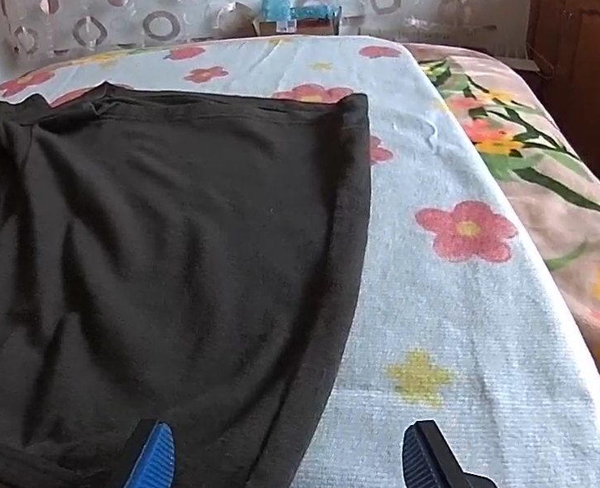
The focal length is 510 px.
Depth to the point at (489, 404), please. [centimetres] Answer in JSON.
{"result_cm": 17}

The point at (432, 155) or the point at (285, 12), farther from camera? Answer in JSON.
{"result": "point at (285, 12)"}

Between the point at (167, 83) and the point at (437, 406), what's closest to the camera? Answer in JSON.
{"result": "point at (437, 406)"}

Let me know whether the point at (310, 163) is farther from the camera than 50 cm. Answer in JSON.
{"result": false}

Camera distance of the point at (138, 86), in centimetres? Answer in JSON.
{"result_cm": 42}

